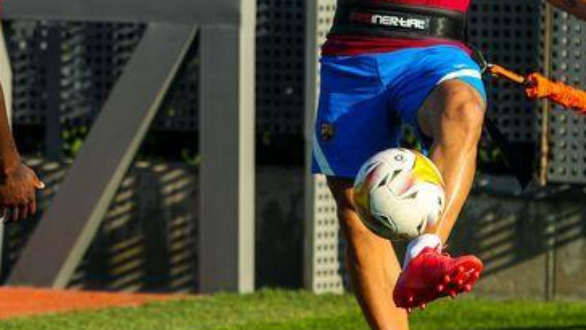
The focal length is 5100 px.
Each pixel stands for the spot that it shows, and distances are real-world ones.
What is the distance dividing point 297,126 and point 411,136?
25.7ft

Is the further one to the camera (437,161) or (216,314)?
(216,314)

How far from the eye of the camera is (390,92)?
16153 mm

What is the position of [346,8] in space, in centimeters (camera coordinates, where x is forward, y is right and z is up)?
(1633, 17, 50)

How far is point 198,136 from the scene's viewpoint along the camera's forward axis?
23.8m

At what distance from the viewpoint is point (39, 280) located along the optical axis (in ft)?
79.0

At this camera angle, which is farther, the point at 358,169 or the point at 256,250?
the point at 256,250

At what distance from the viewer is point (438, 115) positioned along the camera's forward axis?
51.4ft

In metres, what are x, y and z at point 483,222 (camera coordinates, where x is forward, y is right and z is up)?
(23.27, 0.87, -0.26)

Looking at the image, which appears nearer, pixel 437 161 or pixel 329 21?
pixel 437 161

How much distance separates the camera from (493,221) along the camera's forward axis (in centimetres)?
2324

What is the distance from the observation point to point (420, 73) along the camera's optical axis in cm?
1605

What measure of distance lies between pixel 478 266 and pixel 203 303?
30.4 feet

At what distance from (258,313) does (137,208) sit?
1.98m

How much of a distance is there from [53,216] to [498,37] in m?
2.26

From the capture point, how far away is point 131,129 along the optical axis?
23.7 m

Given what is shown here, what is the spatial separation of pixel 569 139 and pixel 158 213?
7.51 ft

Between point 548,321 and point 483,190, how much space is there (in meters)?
1.60

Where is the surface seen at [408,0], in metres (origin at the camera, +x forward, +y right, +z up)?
(16.12, 0.36, 0.52)

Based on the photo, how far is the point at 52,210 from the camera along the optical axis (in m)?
23.9

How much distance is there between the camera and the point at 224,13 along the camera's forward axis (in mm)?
23238
